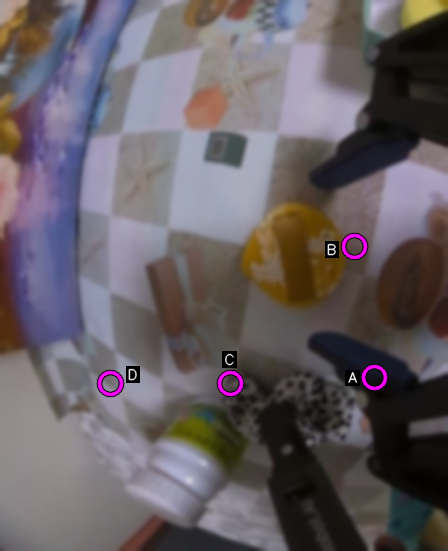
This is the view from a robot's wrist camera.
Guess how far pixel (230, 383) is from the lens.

The depth of pixel (230, 383) is 0.158 m.

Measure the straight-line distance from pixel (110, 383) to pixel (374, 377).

Pixel (110, 383) and pixel (374, 377) are 0.283 m apart.

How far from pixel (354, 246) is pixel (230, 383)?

Pixel (354, 246) lies at a distance from pixel (230, 383) of about 0.116 m.

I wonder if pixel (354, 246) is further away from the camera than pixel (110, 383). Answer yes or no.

No

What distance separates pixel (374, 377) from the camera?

The camera's distance to pixel (374, 377) comes out to 0.064 m.

